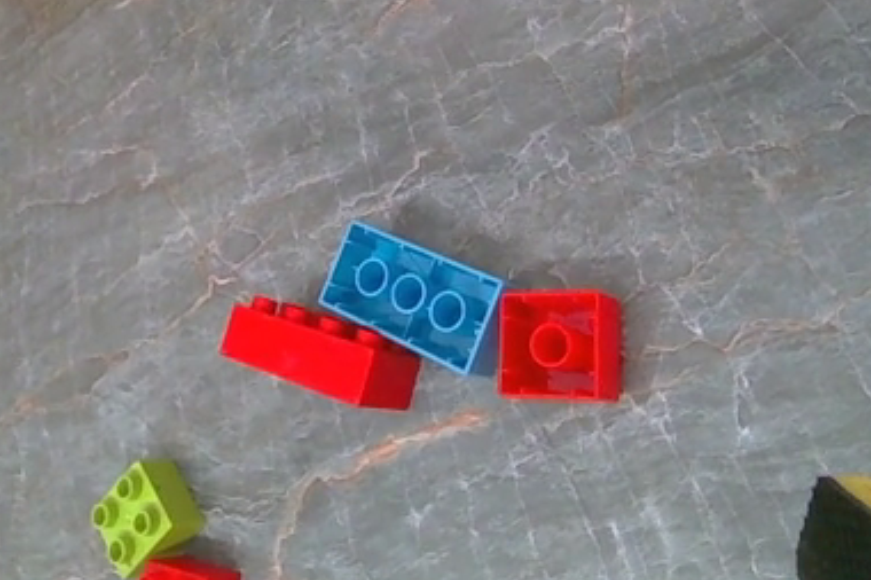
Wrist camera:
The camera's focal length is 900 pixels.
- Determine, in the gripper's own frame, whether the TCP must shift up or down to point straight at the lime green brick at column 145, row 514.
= down
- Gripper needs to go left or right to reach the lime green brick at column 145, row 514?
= left
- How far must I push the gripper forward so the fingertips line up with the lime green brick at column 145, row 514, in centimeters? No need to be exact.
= 18
